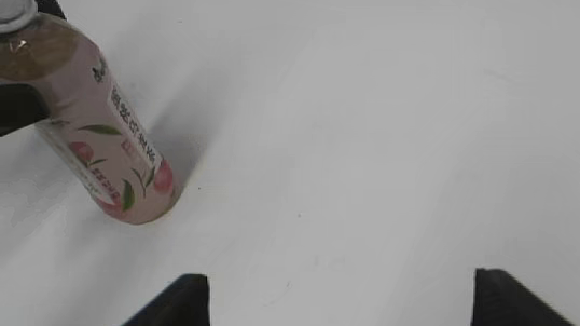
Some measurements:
Which way must the camera pan, right or left, for the white cap located at x=17, y=4 to arrive at the middle of the frame? -> left
Suppose the bottle located at x=54, y=71 is slid to the left in the camera's view while the gripper stays still. Relative to the gripper, is the bottle located at x=54, y=71 moving toward it or away from it? -> away from it
